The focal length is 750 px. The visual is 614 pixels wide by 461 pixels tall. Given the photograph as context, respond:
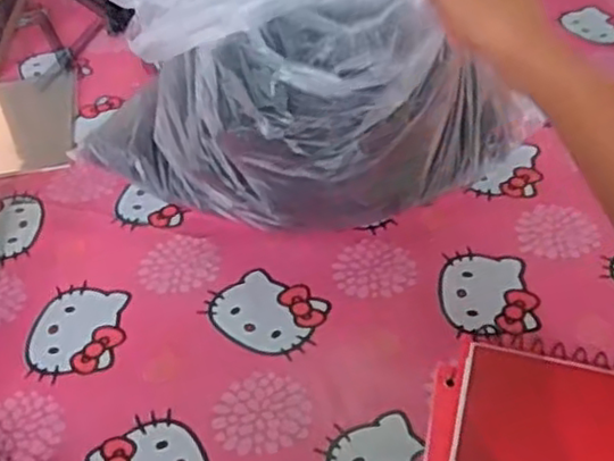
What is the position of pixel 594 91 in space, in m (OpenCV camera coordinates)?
(0.154, -0.075, 0.395)

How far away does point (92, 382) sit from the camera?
0.56 m

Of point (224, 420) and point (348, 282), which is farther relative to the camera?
point (348, 282)

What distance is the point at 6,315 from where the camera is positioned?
1.988ft

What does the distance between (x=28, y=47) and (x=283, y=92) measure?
50.6 centimetres

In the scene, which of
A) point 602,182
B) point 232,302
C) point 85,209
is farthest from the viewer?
point 85,209

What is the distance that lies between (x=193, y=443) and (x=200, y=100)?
0.26 m

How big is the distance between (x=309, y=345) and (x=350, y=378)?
0.135 ft

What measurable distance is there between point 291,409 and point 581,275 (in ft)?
0.84

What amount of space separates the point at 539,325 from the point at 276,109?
256 millimetres

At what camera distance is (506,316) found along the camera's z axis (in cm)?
58.0

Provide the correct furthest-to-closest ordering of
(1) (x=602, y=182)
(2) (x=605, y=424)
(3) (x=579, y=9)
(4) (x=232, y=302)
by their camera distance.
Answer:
(3) (x=579, y=9)
(4) (x=232, y=302)
(1) (x=602, y=182)
(2) (x=605, y=424)

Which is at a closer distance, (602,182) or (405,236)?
(602,182)

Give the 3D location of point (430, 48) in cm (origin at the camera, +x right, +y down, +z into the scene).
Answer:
(9.9, -14.6, 58.5)

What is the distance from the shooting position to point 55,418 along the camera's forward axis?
1.784ft

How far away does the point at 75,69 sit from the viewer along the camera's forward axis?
0.86m

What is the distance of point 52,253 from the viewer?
654 millimetres

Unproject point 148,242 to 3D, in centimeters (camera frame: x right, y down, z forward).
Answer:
(-13.8, 0.9, 65.6)

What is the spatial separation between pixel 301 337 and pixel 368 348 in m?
0.05

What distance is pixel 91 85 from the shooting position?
2.758 ft

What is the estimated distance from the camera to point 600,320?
1.884 ft

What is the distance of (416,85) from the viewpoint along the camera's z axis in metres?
0.58
